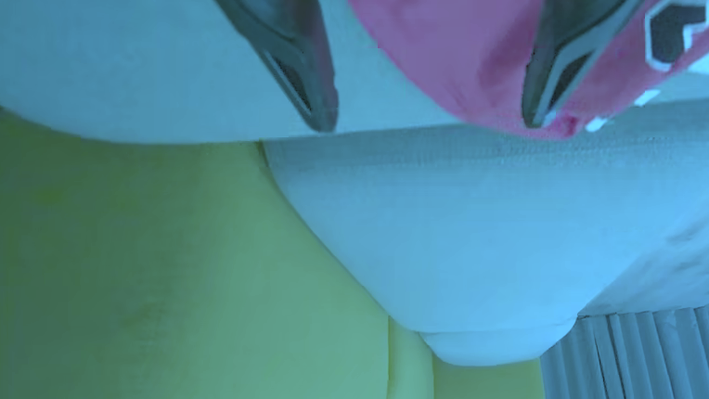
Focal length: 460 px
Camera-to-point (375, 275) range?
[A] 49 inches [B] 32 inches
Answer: B
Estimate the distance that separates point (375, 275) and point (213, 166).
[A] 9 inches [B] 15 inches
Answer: B
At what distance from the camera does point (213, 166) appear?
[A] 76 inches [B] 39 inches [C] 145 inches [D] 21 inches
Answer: D
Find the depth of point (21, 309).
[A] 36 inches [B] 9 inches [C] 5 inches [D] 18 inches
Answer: D
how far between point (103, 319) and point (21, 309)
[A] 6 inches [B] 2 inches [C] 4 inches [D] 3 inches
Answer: D
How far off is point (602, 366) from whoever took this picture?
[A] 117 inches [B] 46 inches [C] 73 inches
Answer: A
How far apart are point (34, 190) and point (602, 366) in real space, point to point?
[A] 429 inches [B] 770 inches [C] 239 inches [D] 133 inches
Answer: D
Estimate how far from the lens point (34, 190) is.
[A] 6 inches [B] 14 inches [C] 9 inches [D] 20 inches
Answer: D
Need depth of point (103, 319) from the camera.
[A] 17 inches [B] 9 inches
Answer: A
